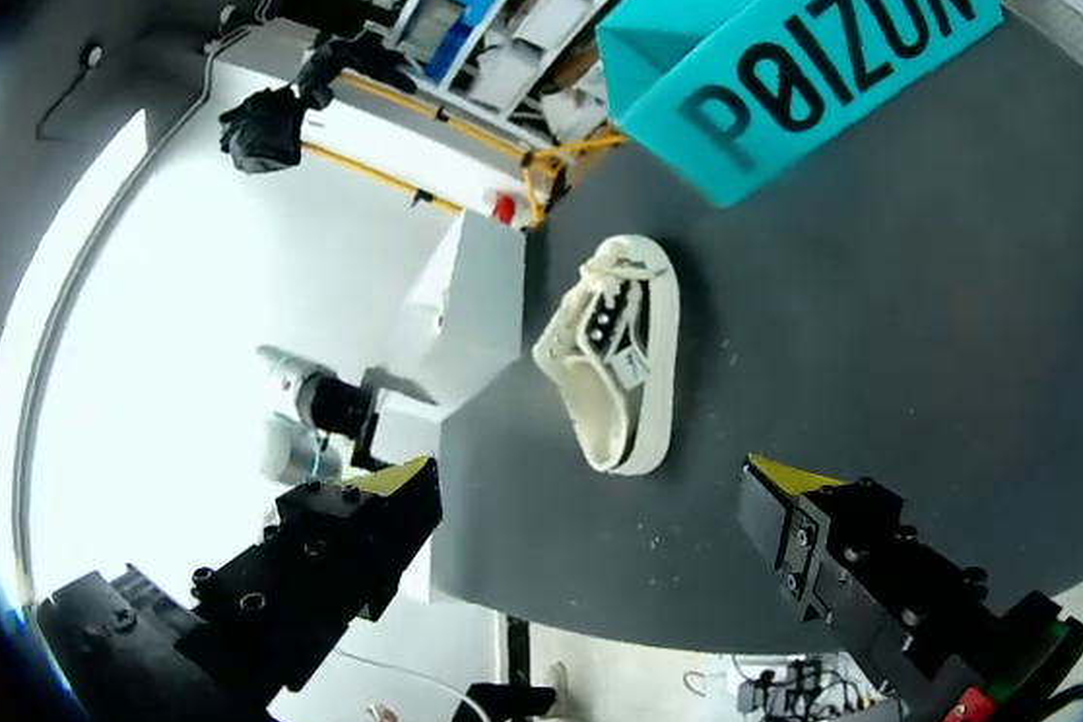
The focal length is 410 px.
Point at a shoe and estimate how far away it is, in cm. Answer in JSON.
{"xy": [614, 356], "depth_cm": 36.2}
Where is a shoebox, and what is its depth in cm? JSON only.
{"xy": [804, 24], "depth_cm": 21.6}
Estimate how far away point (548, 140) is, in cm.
253.8
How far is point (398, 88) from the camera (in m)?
1.779
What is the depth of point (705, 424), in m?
0.339
